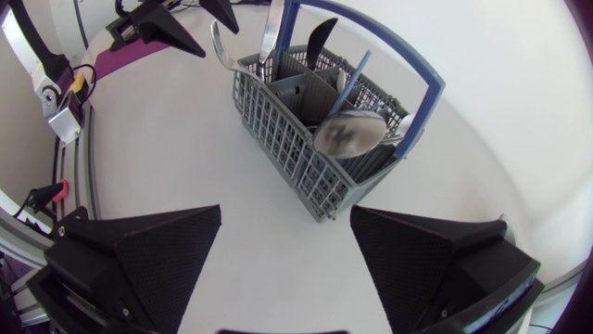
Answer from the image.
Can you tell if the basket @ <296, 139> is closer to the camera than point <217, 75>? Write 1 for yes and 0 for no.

1

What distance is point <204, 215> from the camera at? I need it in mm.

84 mm.

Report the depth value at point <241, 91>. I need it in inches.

The depth is 11.2 in.

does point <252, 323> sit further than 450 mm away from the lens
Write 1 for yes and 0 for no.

0

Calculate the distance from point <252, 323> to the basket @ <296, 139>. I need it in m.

The distance is about 0.220 m.

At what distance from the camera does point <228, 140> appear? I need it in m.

Somewhere near 0.324 m.

